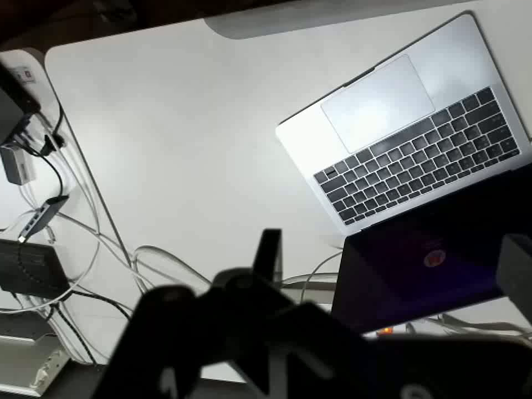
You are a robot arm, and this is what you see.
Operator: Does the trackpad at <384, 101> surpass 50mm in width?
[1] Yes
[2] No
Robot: 1
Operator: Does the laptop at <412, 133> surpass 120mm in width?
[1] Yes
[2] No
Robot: 1
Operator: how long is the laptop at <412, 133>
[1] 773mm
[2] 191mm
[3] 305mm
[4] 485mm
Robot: 3
